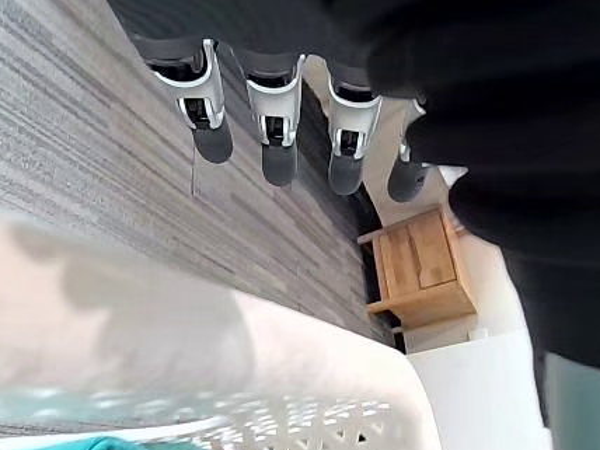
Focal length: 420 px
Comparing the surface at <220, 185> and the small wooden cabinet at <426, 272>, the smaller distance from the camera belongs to the surface at <220, 185>.
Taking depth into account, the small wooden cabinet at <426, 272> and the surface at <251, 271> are 1.094 metres apart.
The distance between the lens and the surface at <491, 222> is 0.060 metres.
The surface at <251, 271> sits 1.030 metres from the camera.
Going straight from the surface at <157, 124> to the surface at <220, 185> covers 0.189 metres.
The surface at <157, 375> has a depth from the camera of 0.098 metres.
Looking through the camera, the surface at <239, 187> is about 1.137 metres away.
